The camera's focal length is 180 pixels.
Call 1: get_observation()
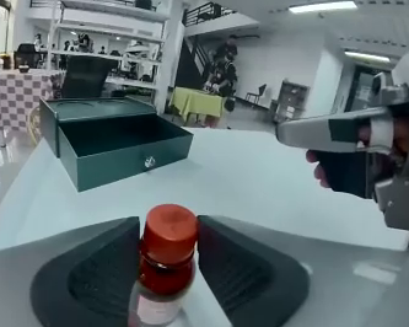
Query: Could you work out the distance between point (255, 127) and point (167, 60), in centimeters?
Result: ~266 centimeters
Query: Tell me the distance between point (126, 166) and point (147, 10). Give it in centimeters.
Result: ~324 centimeters
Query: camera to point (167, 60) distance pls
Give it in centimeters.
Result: ~323 centimeters
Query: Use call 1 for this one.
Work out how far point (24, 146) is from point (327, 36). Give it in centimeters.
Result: ~663 centimeters
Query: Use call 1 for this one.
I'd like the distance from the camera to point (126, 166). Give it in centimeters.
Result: ~28 centimeters
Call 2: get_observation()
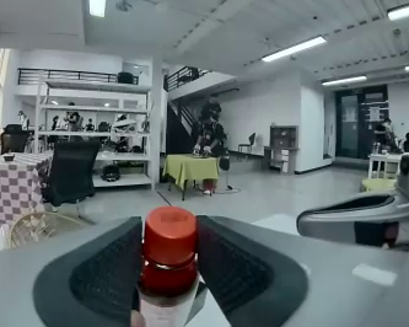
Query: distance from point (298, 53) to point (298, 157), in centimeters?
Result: ~271 centimeters
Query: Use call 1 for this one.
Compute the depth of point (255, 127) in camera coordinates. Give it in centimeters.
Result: ~463 centimeters
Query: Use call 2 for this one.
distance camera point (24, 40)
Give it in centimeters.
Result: ~194 centimeters
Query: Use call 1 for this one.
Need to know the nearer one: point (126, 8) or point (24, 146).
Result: Point (24, 146)
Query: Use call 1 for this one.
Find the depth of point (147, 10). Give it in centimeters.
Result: ~226 centimeters
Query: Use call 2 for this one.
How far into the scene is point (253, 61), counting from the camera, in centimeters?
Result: ~431 centimeters
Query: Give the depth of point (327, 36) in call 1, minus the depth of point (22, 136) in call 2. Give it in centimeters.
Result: 160 centimeters
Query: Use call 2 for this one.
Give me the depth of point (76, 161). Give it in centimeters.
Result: ~150 centimeters
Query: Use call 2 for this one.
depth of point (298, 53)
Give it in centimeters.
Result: ~367 centimeters
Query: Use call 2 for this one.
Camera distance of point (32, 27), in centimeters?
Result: ~181 centimeters
